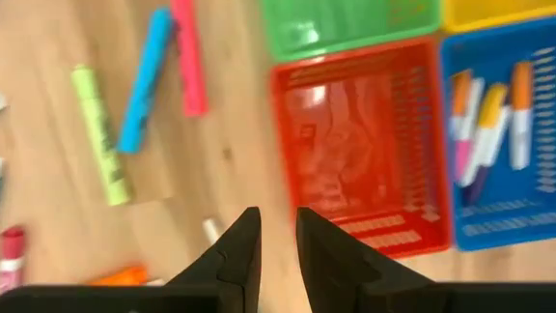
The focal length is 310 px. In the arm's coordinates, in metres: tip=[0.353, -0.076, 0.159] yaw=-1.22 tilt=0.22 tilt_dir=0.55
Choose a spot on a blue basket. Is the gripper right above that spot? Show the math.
Blue basket: at (510, 218)
Spot straight below the gripper: (268, 156)
Gap right in the picture ~ 0.191 m
Gap up in the picture ~ -0.043 m
Picture right, in the arm's axes = (cos(yaw), sin(yaw)) = (cos(-1.22), sin(-1.22)) = (0.344, -0.939)
Picture up, in the arm's axes = (-sin(yaw), cos(yaw)) = (0.939, 0.344)
Move = gap right * picture right + gap up * picture up = 0.191 * (0.344, -0.939) + (-0.043) * (0.939, 0.344) = (0.025, -0.194) m
Goal = tip + move = (0.353, -0.076) + (0.025, -0.194) = (0.378, -0.270) m
Distance to move = sqrt(0.025**2 + (-0.194)**2) = 0.196 m
Lined up (within 0.02 m)? 0.196 >= 0.02, so no
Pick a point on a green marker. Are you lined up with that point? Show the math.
Green marker: at (83, 75)
Spot straight below the gripper: (268, 156)
Gap right in the picture ~ -0.153 m
Gap up in the picture ~ 0.068 m
Picture right, in the arm's axes = (cos(yaw), sin(yaw)) = (cos(-1.22), sin(-1.22)) = (0.344, -0.939)
Picture up, in the arm's axes = (-sin(yaw), cos(yaw)) = (0.939, 0.344)
Move = gap right * picture right + gap up * picture up = -0.153 * (0.344, -0.939) + 0.068 * (0.939, 0.344) = (0.011, 0.167) m
Goal = tip + move = (0.353, -0.076) + (0.011, 0.167) = (0.364, 0.091) m
Distance to move = sqrt(0.011**2 + 0.167**2) = 0.167 m
Lined up (within 0.02 m)? 0.167 >= 0.02, so no
